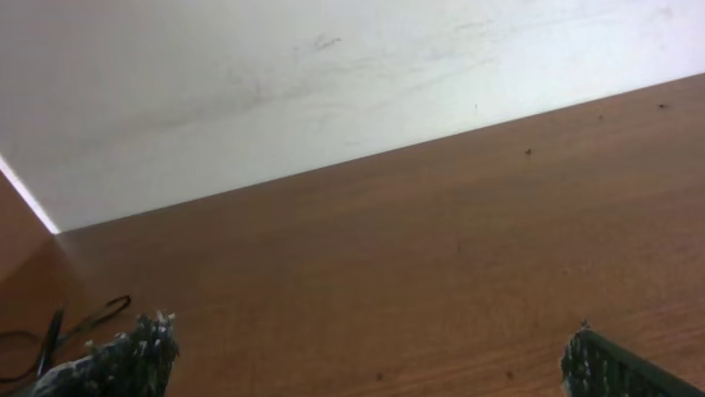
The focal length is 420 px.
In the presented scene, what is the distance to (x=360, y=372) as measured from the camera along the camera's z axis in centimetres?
29.6

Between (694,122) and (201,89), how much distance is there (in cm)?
62.3

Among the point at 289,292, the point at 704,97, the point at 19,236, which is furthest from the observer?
the point at 19,236

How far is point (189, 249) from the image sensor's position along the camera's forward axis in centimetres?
52.5

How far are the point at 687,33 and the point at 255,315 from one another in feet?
2.151

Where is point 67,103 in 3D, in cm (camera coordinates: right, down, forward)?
(-39.8, -13.3, 60.1)

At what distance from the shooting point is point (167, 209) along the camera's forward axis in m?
0.656

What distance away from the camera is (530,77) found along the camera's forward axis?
572mm

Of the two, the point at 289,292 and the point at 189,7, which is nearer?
the point at 289,292

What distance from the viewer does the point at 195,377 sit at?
1.105 ft

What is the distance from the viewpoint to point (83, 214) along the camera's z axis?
2.259ft

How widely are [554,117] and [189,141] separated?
1.734ft

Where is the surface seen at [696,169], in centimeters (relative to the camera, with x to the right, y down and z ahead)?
(33.5, -2.8, 38.3)

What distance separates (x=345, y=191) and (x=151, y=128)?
305mm

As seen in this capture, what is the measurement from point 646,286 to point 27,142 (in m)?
0.781

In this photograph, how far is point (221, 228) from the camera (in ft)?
1.802

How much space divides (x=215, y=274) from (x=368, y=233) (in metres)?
0.171

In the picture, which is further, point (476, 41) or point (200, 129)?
point (200, 129)

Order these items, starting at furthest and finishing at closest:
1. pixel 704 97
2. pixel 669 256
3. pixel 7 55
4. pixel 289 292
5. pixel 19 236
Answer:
pixel 19 236 → pixel 7 55 → pixel 704 97 → pixel 289 292 → pixel 669 256

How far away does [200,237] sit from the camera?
54.4 cm

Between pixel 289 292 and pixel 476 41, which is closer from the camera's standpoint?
pixel 289 292

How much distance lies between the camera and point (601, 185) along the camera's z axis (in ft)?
1.329

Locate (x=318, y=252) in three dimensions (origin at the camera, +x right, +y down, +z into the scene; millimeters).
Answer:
(-35, 57, 440)
